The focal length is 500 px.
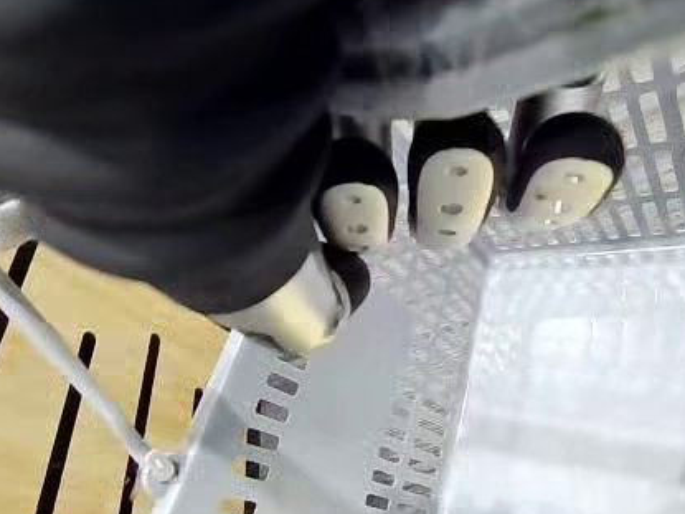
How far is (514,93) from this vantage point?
6.7 cm

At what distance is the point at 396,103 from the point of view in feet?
0.234

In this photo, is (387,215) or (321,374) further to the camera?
(321,374)

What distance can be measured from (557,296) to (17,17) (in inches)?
13.21

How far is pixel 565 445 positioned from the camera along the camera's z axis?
29.5 centimetres

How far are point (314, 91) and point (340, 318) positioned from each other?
0.060 m

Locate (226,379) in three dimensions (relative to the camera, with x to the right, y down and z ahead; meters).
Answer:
(-0.046, 0.049, 0.200)

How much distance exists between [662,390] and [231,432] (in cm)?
23.9

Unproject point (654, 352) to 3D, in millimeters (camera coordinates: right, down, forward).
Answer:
(182, 56, 287)

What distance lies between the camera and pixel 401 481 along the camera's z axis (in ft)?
0.946

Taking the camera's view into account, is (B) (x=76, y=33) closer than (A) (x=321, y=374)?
Yes

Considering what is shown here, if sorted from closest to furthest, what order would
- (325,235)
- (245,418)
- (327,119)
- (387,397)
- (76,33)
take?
(76,33) < (327,119) < (325,235) < (245,418) < (387,397)

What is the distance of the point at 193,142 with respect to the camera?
0.182ft

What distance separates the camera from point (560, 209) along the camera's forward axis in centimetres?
9.8

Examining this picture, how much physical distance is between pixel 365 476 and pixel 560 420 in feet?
0.418

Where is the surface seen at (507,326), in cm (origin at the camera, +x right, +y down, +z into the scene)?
(11.4, 4.8, 34.3)

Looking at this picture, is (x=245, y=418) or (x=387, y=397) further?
(x=387, y=397)

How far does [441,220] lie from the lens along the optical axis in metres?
0.099

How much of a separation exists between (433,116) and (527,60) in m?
0.014

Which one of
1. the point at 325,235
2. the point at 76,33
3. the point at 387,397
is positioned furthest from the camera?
the point at 387,397

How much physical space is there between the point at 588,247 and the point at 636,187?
0.057m

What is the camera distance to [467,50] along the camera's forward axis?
66 millimetres

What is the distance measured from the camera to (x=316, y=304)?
0.101 meters
